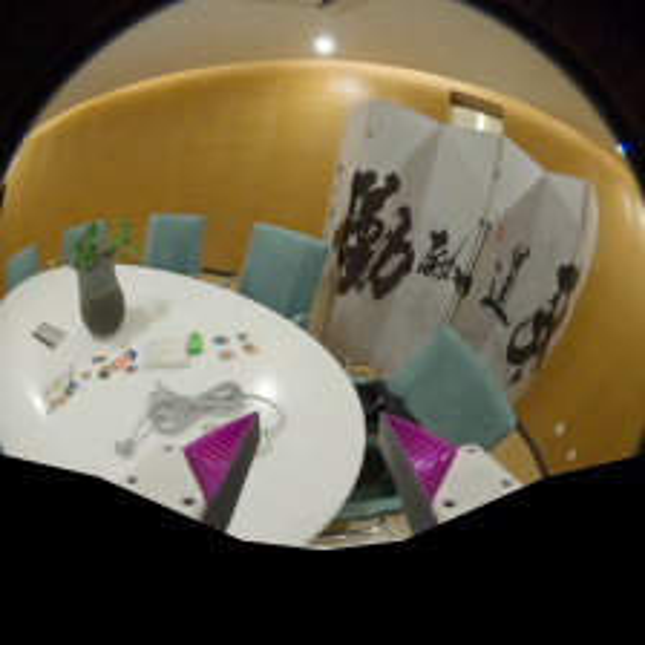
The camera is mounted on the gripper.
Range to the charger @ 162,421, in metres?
0.488 m
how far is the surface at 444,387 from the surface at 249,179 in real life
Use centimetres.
253.9 cm
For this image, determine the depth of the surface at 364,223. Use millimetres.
1286 mm
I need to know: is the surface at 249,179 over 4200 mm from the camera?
no
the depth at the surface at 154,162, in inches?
75.3 in
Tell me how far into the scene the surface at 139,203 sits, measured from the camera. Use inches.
84.7 in
